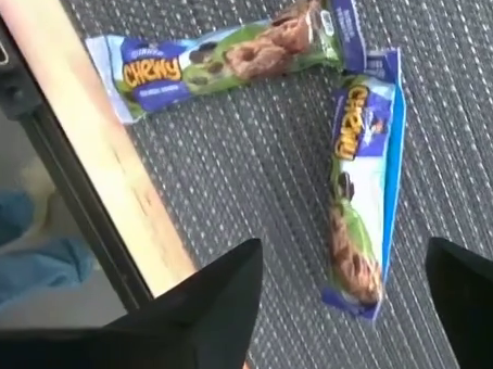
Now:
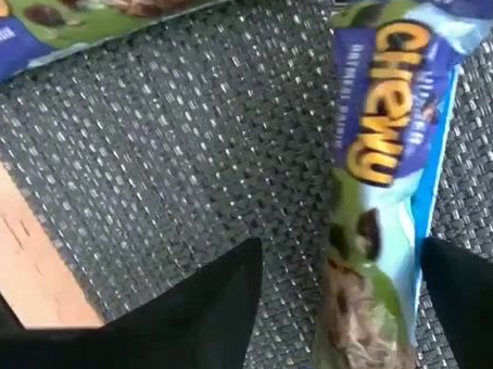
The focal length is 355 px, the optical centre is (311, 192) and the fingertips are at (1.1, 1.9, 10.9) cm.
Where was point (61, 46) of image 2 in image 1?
[197, 93]
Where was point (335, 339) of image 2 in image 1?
[332, 251]
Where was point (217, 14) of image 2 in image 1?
[281, 76]
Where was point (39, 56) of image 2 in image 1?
[181, 98]
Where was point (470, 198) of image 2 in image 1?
[422, 181]
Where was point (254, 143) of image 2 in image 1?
[298, 148]
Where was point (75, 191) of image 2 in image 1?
[185, 176]
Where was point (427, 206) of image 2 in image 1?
[395, 184]
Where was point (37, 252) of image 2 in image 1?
[154, 215]
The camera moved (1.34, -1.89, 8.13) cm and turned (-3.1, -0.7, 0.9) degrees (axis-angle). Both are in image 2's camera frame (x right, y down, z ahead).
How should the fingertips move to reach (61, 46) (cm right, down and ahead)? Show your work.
In image 1: (197, 93)
Lens distortion: small
With the camera's turn undone = (197, 93) rotated by (3.1, 0.7, -0.9) degrees = (198, 74)
Shift in x = 198 - 61 = 137 px
Pixels from centre = 198 - 311 = -113 px
Depth = (focal length · move right - pixels from centre · move ahead) / shift = (355 · 1.34 - (-113) · 8.13) / 137 = (475.7 - (-918.69)) / 137 = 1394.39 / 137 = 10.2 cm
Right of the camera ≈ -7.3 cm
Down from the camera ≈ -4.3 cm
Offset = (right, down, depth) - fingertips = (-7.3, -4.3, 10.2) - (1.1, 1.9, 10.9) = (-8.4, -6.2, -0.7) cm
Between the fingers? no
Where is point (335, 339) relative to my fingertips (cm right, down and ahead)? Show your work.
In image 1: (332, 251)
Lens distortion: small
With the camera's turn undone = (332, 251) rotated by (3.1, 0.7, -0.9) degrees = (337, 231)
Shift in y = 231 - 339 = -108 px
Pixels from centre = 231 - 192 = 39 px
Depth = (focal length · move down - pixels from centre · move ahead) / shift = (355 · (-1.89) - 39 · 8.13) / (-108) = (-670.95 - 317.07) / (-108) = -988.02 / (-108) = 9.1 cm
Right of the camera = (x - centre x) · depth / focal length = (335 - 311) · 9.1 / 355 = 0.6 cm
Down from the camera = (y - centre y) · depth / focal length = (339 - 192) · 9.1 / 355 = 3.8 cm
Offset = (right, down, depth) - fingertips = (0.6, 3.8, 9.1) - (1.1, 1.9, 10.9) = (-0.5, 1.9, -1.8) cm
Between the fingers? maybe
